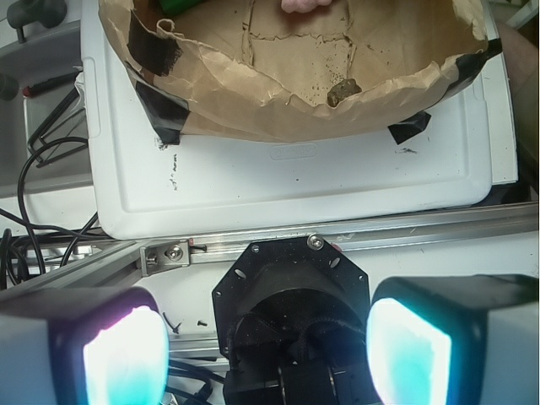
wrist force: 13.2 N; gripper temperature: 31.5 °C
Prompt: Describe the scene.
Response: A crumpled brown paper container, held with black tape, sits on a white plastic surface. Below it are metal rails and a black robot mount, with two glowing gripper fingers at the bottom corners. Black cables and a grey bin are on the left.

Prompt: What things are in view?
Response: A brown paper container with a few items in it, black tape, a white plastic lid or tray, metal rails, black cables, a grey bin, a black mount and two gripper fingers.

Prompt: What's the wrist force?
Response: 13.2 N

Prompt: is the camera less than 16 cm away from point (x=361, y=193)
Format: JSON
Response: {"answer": false}

